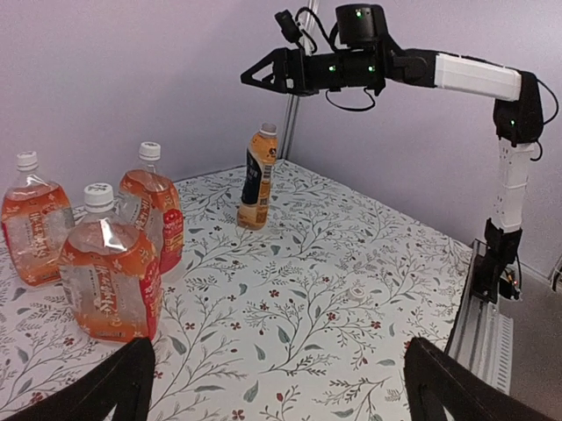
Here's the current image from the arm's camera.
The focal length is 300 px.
* **nearer item, the white cap at pixel x=98, y=195 vs the orange-drink bottle at pixel x=260, y=153:** white cap
* **true length of the orange-drink bottle at pixel x=260, y=153 (millimetres):** 214
* **width of the orange-drink bottle at pixel x=260, y=153 (millimetres):** 45
